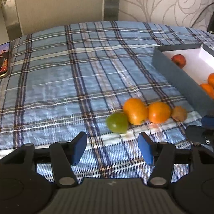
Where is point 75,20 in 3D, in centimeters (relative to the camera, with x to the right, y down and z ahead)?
(-10.7, -28.9, 45.1)

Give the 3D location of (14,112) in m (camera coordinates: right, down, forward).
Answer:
(-0.146, 0.011, 0.213)

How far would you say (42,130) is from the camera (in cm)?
19.9

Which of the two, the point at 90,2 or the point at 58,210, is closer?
the point at 58,210

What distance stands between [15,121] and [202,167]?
232 mm

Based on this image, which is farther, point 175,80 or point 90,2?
point 90,2

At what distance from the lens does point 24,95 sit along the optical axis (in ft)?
0.778

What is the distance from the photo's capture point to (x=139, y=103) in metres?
0.203

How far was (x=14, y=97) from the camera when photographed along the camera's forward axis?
0.233 metres

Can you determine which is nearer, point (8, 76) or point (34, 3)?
point (8, 76)

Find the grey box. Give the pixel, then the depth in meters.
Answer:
(175, 73), 0.247 meters

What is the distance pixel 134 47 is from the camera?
1.139 ft

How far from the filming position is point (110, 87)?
0.840 feet

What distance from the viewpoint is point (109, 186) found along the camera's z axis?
0.057m

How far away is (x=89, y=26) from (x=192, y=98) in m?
0.310

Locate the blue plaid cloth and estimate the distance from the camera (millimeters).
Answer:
[51, 85], 254 millimeters

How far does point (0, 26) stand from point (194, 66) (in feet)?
1.926

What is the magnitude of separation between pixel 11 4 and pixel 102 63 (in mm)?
373

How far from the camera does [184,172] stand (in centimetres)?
15.7
